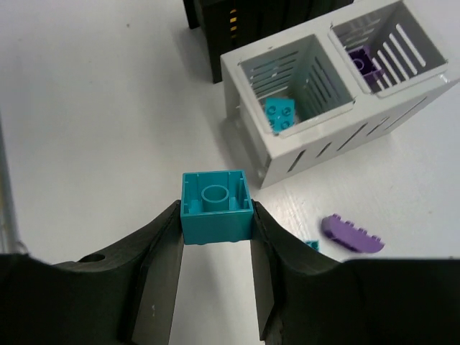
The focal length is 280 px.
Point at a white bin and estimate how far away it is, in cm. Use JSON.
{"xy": [302, 64], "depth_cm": 29.5}
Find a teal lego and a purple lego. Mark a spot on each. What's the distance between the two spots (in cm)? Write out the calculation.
Teal lego: at (216, 205), depth ≈ 13.6 cm
Purple lego: at (341, 231), depth ≈ 30.5 cm
Difference across the image ≈ 13.5 cm
Depth difference = 30.5 - 13.6 = 16.9 cm
Distance = √(difference across the image² + depth difference²) = √(13.5² + 16.9²) = 21.6 cm
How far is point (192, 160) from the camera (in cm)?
36.4
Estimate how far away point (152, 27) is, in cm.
41.9
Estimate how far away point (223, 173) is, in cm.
15.3
